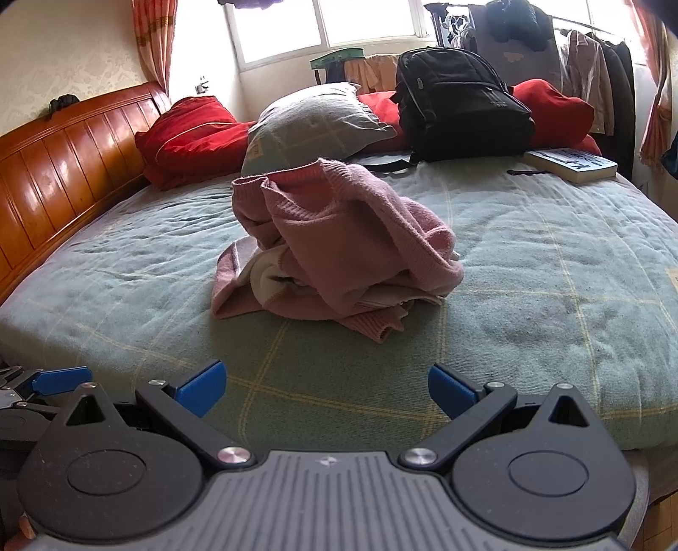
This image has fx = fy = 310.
(1) Kindly provide the distance between the surface at [215, 112] and the surface at [443, 329]. Use a full sentence.
Solution: The 3D distance between the surface at [215, 112] and the surface at [443, 329] comes to 1.385 m.
(2) What is the Euclidean distance between the surface at [495, 193] and the surface at [467, 324]? Use a full sentence.
Solution: The surface at [467, 324] lies at a distance from the surface at [495, 193] of about 0.357 m.
(3) depth of the surface at [395, 128]
Use a full sentence.
Solution: The image puts the surface at [395, 128] at a depth of 0.765 m.
